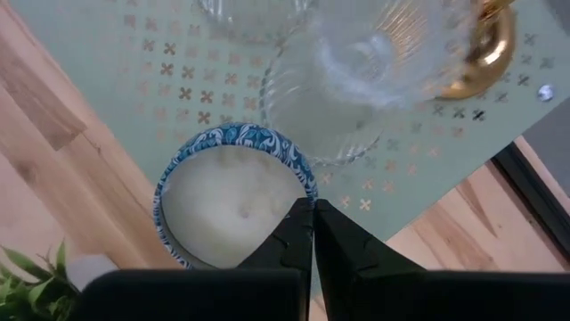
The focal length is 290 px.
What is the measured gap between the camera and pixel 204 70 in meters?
0.153

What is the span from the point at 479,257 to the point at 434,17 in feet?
0.923

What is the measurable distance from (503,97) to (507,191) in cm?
21.0

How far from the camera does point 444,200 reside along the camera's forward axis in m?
0.312

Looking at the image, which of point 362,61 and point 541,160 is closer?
point 362,61

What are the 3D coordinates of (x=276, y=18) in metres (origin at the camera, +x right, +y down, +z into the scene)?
(-0.004, -0.077, 0.156)

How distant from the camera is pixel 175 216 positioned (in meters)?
0.106

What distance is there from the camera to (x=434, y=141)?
0.517 ft

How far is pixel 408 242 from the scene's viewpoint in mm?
312

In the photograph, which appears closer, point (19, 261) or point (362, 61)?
point (362, 61)

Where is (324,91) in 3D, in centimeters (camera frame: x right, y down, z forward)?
(2.2, -3.8, 15.6)

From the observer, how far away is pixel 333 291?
75 mm

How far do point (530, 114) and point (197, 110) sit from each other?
18.3cm

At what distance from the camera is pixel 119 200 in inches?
11.78

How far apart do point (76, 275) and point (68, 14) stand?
0.830 feet

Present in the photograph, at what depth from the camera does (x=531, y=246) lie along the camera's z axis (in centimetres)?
31.6

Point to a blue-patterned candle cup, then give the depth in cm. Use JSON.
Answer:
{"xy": [236, 191], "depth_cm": 10.8}

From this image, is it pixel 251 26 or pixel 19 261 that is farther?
pixel 19 261
